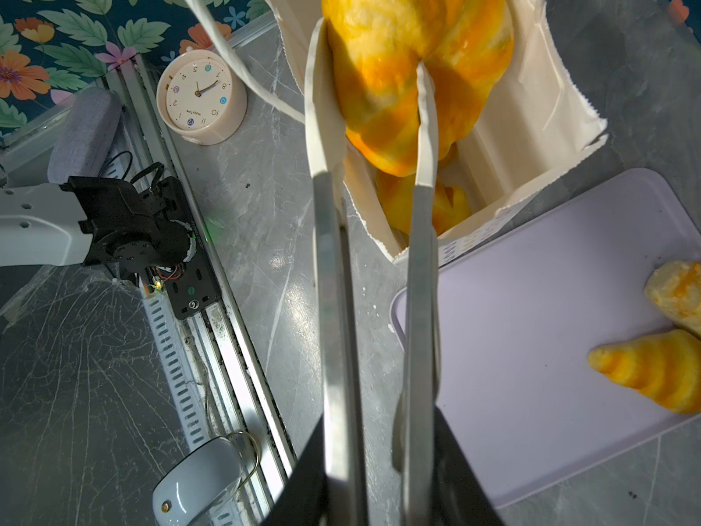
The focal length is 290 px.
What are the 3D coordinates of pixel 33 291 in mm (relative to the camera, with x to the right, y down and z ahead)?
(-497, 41, 523)

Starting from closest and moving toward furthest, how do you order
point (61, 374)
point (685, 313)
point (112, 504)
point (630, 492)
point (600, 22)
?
point (685, 313) → point (630, 492) → point (600, 22) → point (112, 504) → point (61, 374)

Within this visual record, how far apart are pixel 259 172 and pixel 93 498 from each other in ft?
1.629

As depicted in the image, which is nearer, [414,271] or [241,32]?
[414,271]

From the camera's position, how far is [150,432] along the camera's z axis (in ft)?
1.512

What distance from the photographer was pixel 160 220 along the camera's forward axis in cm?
43.1

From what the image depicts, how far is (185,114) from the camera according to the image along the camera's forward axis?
467mm

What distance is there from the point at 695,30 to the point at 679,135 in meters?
0.151

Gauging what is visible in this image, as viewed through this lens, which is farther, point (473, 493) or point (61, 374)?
point (61, 374)

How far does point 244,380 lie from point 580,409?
1.447 ft

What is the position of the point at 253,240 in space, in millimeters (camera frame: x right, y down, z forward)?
(-141, -32, 458)

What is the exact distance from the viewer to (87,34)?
18.95 inches

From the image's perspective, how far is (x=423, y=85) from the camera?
11.0 cm

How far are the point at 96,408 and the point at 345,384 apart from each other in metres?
0.581

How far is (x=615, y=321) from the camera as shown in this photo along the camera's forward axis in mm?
337

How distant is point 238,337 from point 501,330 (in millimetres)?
364

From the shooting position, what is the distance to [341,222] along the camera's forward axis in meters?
0.084

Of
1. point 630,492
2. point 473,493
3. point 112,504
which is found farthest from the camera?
point 112,504

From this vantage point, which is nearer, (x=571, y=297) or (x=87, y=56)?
(x=571, y=297)

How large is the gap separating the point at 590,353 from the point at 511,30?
1.225 ft

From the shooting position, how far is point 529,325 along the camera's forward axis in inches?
14.12

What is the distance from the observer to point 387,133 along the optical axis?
130mm

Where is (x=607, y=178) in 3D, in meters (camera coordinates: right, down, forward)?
(0.338, -0.105, 0.353)
